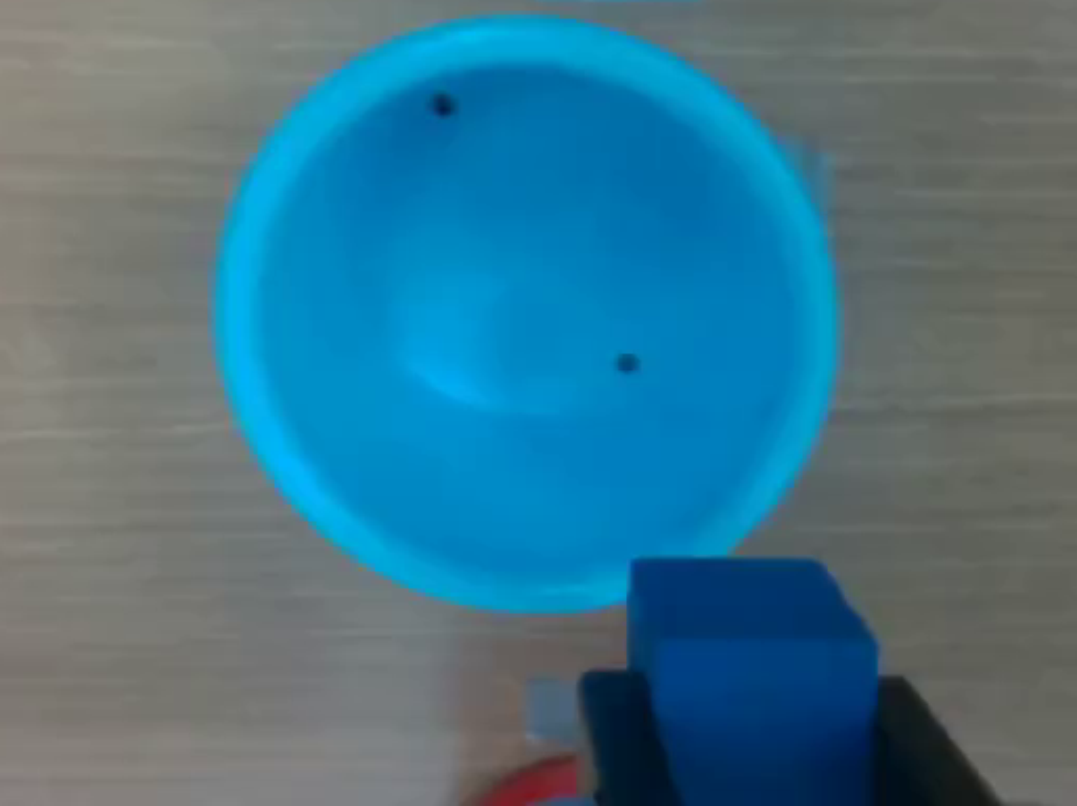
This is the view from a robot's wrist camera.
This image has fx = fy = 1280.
[request] Quick check: width of the blue cup?
[reply] 99 mm
[request] What's the depth of the blue cup in this frame?
[reply] 273 mm
